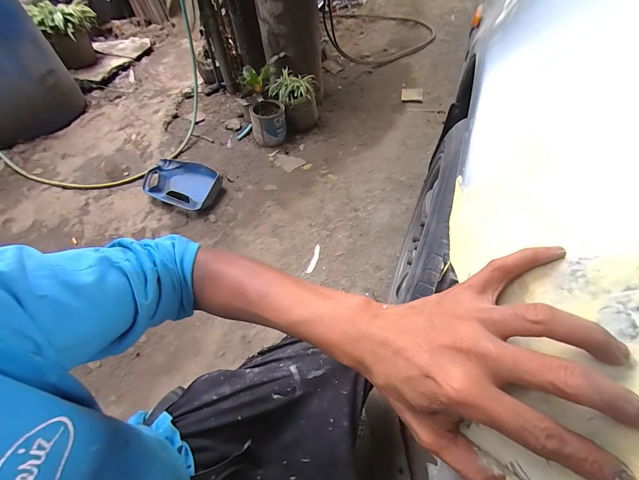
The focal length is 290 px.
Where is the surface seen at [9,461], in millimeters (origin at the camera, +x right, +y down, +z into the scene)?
(-215, 154, 201)

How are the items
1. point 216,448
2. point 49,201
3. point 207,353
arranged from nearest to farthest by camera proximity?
1. point 216,448
2. point 207,353
3. point 49,201

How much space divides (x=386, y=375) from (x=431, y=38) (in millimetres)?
2471

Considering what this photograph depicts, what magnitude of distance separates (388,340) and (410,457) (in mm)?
652

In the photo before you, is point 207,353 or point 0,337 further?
point 207,353

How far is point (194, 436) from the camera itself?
1.501ft

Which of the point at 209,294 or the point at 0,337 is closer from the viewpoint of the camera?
the point at 0,337

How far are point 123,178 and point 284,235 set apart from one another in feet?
2.603

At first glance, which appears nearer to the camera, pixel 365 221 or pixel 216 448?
pixel 216 448

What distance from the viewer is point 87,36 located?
1.918m

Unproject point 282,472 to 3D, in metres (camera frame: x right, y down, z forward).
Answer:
(-0.058, 0.360, 0.449)

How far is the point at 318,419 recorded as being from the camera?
1.562ft

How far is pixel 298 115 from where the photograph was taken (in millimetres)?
1357

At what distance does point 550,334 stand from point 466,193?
170mm

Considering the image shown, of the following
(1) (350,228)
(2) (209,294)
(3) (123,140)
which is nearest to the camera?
(2) (209,294)

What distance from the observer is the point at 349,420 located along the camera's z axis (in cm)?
46.0

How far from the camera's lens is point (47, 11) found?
5.796 feet

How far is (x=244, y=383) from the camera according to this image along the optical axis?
498 mm

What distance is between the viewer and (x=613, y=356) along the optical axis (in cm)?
15.2

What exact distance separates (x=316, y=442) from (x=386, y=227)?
76.6 cm

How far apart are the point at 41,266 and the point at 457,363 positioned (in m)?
0.296

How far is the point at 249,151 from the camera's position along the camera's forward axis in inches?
53.73

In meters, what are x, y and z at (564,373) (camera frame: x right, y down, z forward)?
(0.118, 0.065, 0.140)
